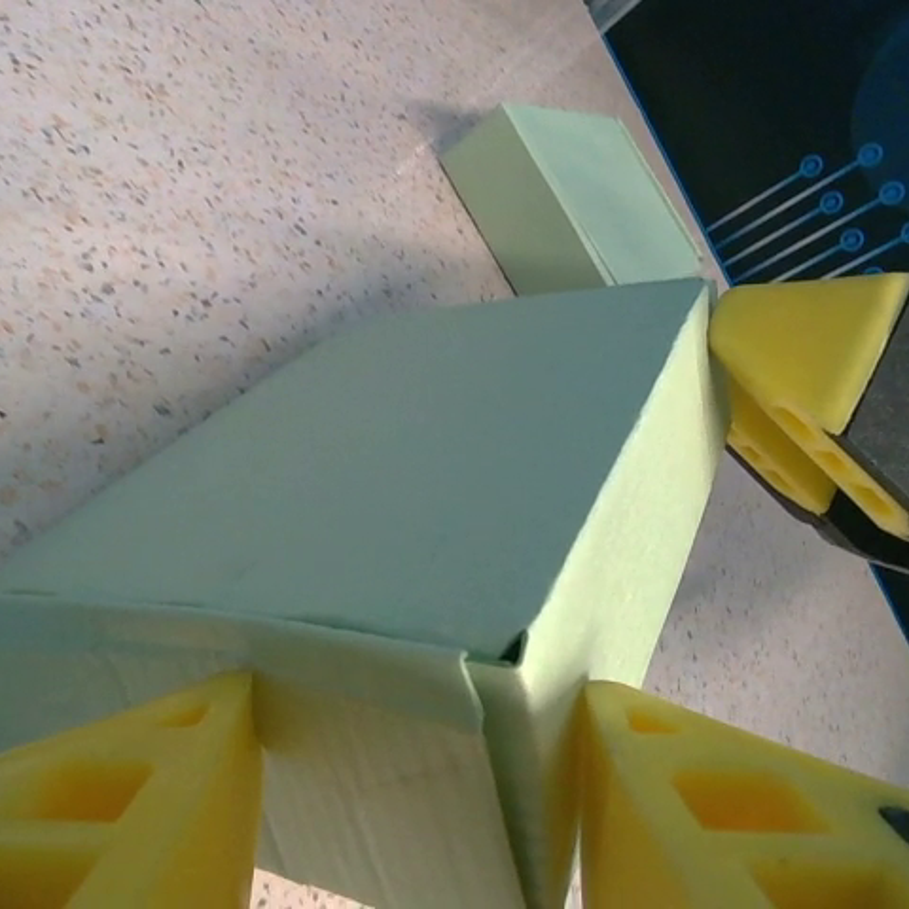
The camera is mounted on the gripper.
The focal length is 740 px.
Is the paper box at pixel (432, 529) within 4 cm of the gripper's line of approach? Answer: yes
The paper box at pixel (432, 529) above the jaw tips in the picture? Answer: yes
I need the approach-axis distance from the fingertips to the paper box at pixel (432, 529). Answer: 0.017 m
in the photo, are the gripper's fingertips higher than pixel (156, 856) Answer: yes
